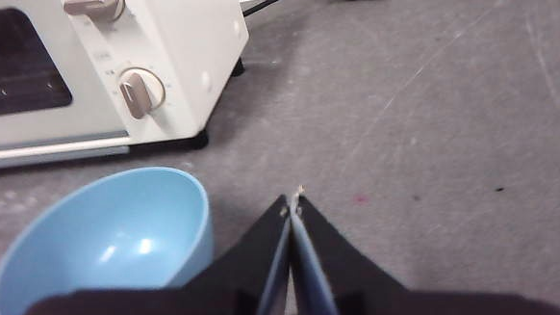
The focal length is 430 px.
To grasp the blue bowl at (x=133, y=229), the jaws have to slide left.
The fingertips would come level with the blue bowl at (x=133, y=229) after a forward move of 13.8 centimeters.
